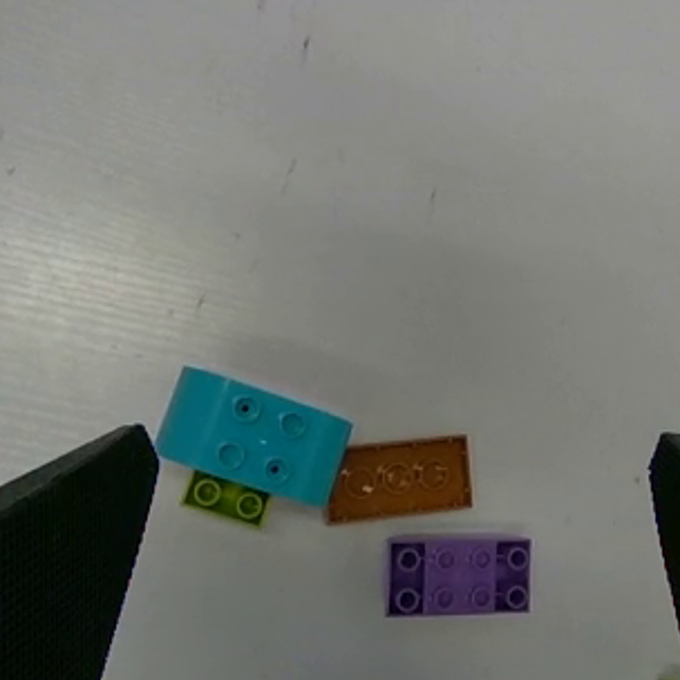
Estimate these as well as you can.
From the viewpoint of this photo, the purple brick at 439,575 is 14.3 inches away.
In the real world, the longest dimension of the purple brick at 439,575 is about 2.5 inches.
The purple brick at 439,575 has a width of 1.2 inches.
